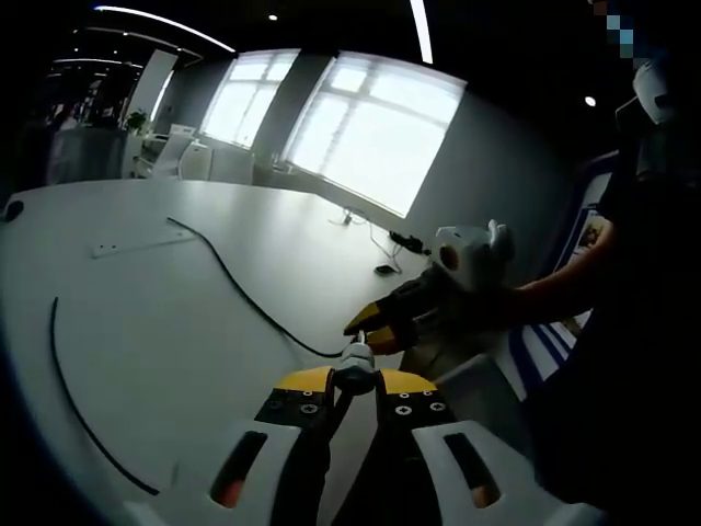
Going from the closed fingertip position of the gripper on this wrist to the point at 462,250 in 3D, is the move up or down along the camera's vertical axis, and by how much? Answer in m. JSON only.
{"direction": "up", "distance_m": 0.073}

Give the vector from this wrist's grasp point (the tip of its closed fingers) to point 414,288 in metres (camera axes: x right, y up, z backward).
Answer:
(0.067, 0.031, -0.149)

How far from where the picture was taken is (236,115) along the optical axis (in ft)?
10.108

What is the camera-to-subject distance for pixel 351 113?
236.5 cm

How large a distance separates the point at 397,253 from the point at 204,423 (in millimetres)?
1281

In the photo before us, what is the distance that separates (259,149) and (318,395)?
359.3 cm

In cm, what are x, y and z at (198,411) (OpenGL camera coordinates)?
(-18.0, -16.9, -18.3)

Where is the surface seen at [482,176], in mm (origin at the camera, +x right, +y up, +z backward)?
(1240, 858, -1883)

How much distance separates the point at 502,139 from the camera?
1.720 meters

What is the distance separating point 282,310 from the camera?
438 millimetres

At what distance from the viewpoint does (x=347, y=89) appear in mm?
2315

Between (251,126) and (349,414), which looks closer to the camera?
(349,414)

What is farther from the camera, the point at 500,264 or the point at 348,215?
the point at 348,215

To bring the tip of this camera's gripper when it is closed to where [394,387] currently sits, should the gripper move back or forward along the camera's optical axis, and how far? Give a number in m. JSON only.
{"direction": "back", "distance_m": 0.026}

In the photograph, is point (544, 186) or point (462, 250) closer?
point (462, 250)

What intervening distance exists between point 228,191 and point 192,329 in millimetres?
963

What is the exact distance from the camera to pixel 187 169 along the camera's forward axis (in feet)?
7.926

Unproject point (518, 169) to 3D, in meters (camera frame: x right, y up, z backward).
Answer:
(1.611, 0.945, -1.711)

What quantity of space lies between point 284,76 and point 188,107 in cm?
292.0

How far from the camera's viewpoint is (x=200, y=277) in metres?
0.394

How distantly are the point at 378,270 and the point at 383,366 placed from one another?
52.4cm

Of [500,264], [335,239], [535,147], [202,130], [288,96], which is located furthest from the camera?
[202,130]

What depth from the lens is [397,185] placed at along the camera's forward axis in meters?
2.336

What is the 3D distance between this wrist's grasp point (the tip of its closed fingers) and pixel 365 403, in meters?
0.252

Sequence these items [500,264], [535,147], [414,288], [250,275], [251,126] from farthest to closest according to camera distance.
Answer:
1. [251,126]
2. [535,147]
3. [250,275]
4. [414,288]
5. [500,264]

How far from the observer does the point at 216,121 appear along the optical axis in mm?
3279

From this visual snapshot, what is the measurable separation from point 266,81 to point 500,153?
3.665 m
